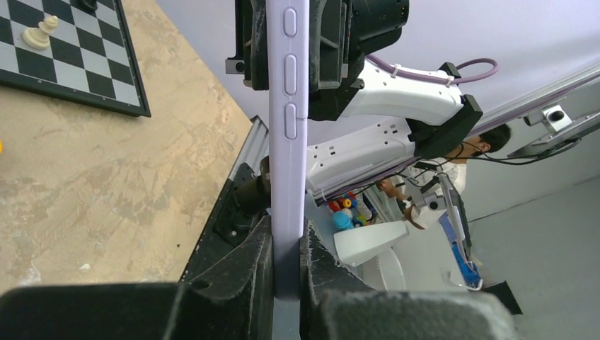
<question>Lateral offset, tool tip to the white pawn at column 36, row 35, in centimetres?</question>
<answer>left: 29.8 cm</answer>
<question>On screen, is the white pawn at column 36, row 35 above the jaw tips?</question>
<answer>yes</answer>
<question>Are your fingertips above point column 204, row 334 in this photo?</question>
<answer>yes</answer>
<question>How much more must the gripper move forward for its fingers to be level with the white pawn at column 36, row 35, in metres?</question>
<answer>0.267 m</answer>
